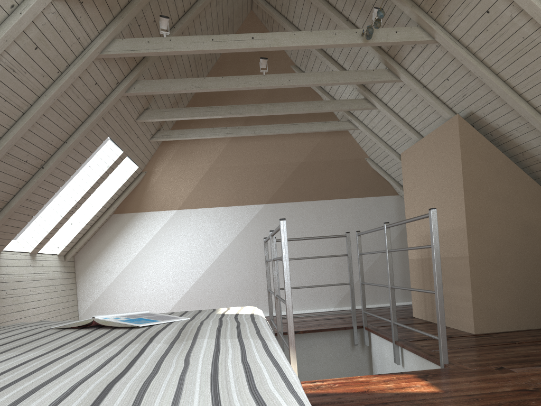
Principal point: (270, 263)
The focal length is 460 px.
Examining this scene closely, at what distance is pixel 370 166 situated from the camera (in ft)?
17.2

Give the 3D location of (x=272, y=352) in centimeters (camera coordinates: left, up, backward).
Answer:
(0, -15, -76)

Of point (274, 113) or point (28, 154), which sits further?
point (274, 113)

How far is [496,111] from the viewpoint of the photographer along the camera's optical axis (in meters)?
3.04

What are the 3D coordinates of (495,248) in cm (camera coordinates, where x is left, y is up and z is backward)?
(-158, 10, -325)

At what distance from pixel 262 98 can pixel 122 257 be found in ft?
7.64

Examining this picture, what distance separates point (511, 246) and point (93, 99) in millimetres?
3028

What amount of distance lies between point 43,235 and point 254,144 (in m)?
2.26

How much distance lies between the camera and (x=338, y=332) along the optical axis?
4390 mm

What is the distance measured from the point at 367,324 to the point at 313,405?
2302mm

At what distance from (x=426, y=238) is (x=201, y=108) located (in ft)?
7.20

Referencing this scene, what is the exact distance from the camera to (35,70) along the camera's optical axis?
94.1 inches

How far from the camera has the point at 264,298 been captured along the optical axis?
537 cm

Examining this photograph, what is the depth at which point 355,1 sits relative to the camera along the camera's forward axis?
310 cm

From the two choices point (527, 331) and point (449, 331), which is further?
point (449, 331)

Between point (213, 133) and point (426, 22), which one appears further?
point (213, 133)

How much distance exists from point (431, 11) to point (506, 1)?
497 millimetres

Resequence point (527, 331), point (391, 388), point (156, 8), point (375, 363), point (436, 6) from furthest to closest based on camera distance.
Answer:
point (375, 363), point (527, 331), point (156, 8), point (436, 6), point (391, 388)

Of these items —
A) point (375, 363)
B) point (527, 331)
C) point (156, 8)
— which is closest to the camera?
point (156, 8)

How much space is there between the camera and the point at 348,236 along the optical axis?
4.05 metres

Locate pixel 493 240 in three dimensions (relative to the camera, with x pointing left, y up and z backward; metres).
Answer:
(-1.56, 0.16, -3.25)

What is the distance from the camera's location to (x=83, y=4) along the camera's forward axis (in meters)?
2.33

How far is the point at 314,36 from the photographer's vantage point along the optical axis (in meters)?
2.77
